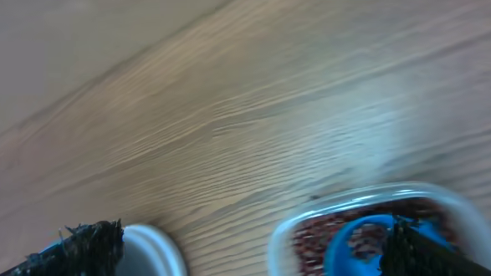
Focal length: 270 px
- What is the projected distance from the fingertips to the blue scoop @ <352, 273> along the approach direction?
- 8.3 centimeters
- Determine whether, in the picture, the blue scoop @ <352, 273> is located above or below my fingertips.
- below
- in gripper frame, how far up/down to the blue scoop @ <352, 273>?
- down 12.2 centimeters
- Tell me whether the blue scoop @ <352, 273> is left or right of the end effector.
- right
